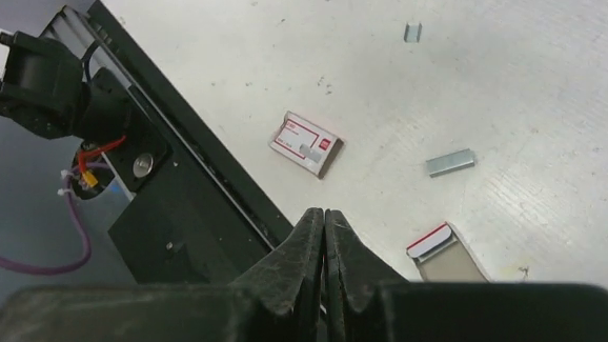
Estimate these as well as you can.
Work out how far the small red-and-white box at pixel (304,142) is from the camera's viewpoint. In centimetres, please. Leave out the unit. 38.4
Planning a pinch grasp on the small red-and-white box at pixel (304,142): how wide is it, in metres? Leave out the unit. 0.039
